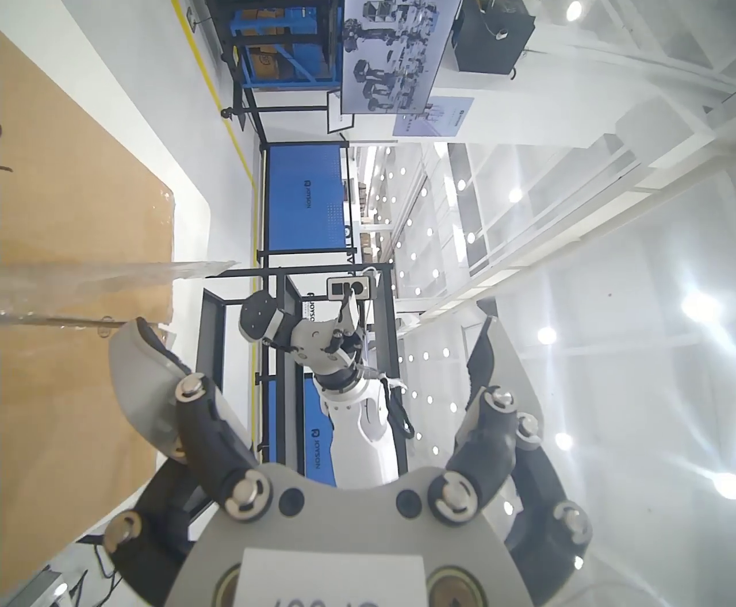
Tell me which of the spot at (513, 39) and the spot at (460, 232) is more distant from the lens.
the spot at (460, 232)
Does the spot at (169, 467) fall at a range of less than 0.2 meters from the camera?
yes
What distance separates the spot at (540, 262) from the camera? Answer in m. Round it.
4.7 meters
depth from camera for the spot at (69, 90)
Answer in m. Round it.
0.3 meters
Camera distance of the spot at (570, 396)? Answer in m. Round it.
3.8 meters
Distance, the spot at (141, 302) to the spot at (69, 90)? Answer in m. Round it.
0.3 meters
From where this photo was taken, how far away is the spot at (141, 302)? Answer in m. Round it.
0.2 meters
